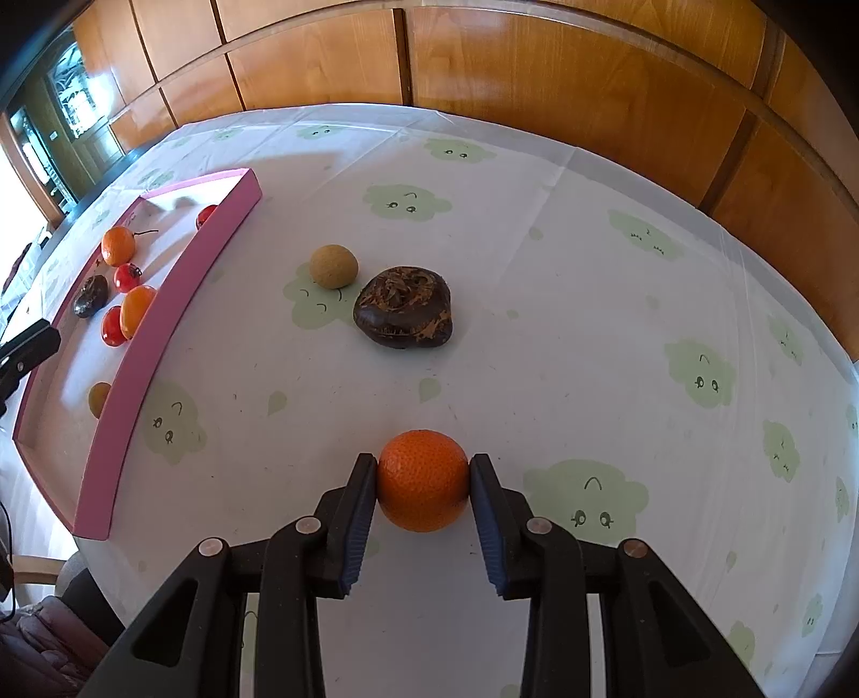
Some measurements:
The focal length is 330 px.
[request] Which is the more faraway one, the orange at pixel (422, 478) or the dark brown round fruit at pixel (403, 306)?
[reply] dark brown round fruit
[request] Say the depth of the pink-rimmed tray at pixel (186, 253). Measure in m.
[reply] 0.169
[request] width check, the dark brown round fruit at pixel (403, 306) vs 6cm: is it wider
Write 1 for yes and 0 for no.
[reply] 0
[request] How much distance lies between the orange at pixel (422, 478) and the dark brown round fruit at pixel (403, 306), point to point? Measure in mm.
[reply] 81
